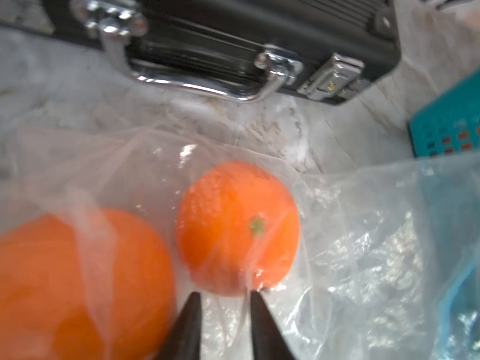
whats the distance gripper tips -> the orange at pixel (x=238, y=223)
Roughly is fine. 0.03 meters.
